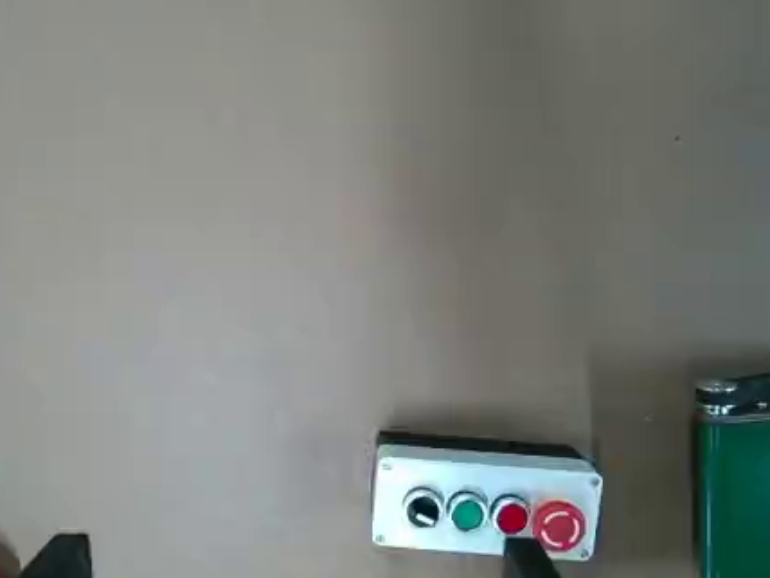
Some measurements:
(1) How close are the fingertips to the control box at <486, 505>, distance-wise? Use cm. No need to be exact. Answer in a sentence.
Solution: The gap between the jaw tips and the control box at <486, 505> is about 39 cm.
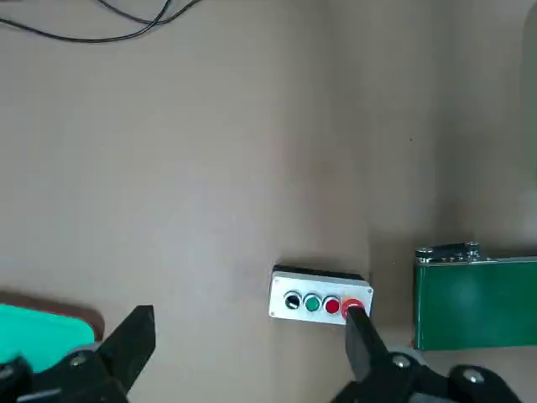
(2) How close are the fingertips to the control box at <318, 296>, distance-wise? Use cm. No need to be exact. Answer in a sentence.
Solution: The gap between the jaw tips and the control box at <318, 296> is about 41 cm.
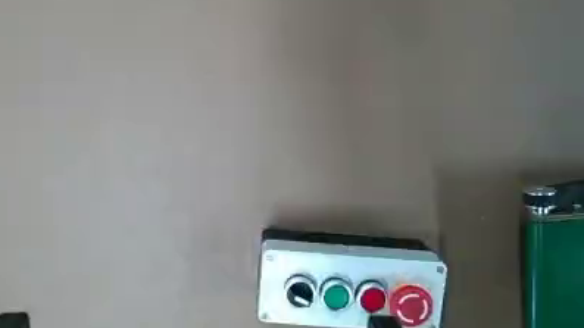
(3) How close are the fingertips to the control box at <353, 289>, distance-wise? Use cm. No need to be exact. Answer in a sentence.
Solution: The gap between the jaw tips and the control box at <353, 289> is about 40 cm.
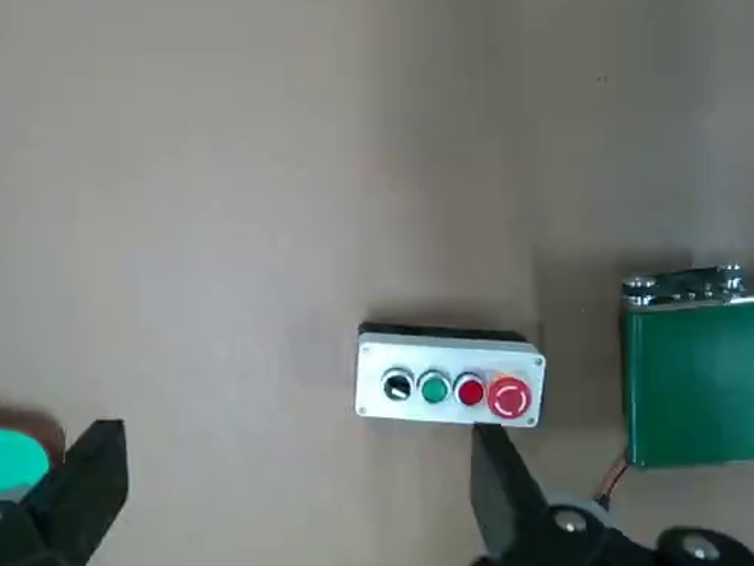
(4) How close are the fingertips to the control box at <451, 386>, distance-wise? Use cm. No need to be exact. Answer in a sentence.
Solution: The gap between the jaw tips and the control box at <451, 386> is about 40 cm.
